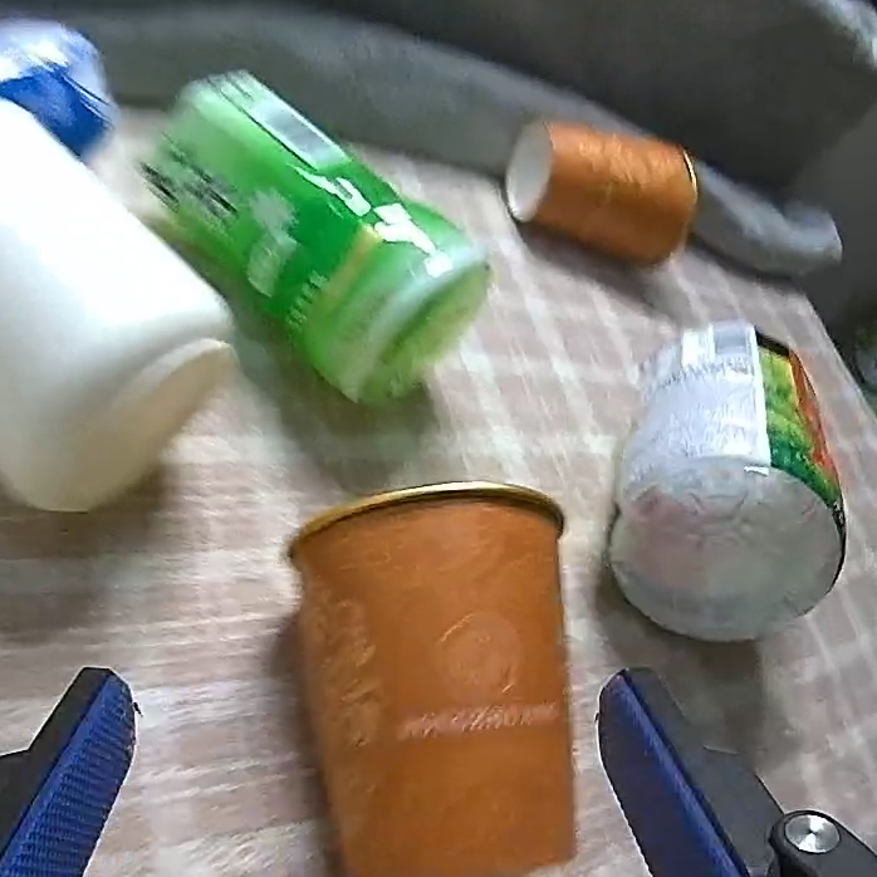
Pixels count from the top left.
Measuring how far the orange paper cup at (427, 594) is from the white bottle at (64, 339), with the tape's end hooked on the orange paper cup, which way does the tape run across the photo: right or left?
Answer: Left.
If the arm adds an item to the left end of the row formed by the orange paper cup and the white bottle at (64, 339), which one does it go next to, the white bottle at (64, 339) or the orange paper cup?
Answer: The white bottle.
